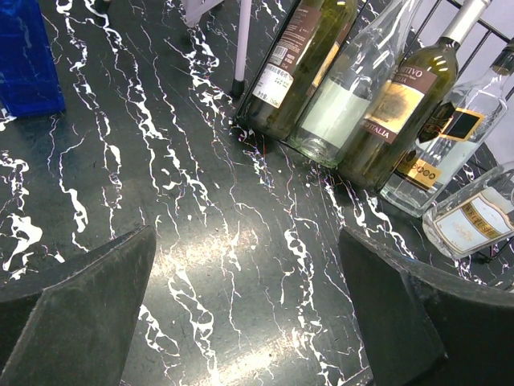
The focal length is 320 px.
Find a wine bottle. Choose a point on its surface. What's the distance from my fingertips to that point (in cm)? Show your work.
Where the fingertips would meet: pixel (247, 234), depth: about 14.9 cm
Wine bottle: pixel (375, 146), depth: about 43.9 cm
Ahead = object depth - fingertip depth = 43.9 - 14.9 = 29.0 cm
Right of the fingertips: about 17.6 cm
Down from the fingertips: about -8.6 cm
Distance = sqrt(ahead^2 + right^2 + down^2) = sqrt(29.0^2 + 17.6^2 + (-8.6)^2) = 35.0 cm
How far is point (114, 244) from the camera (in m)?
0.11
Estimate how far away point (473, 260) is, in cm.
54.7
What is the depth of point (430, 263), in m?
0.51
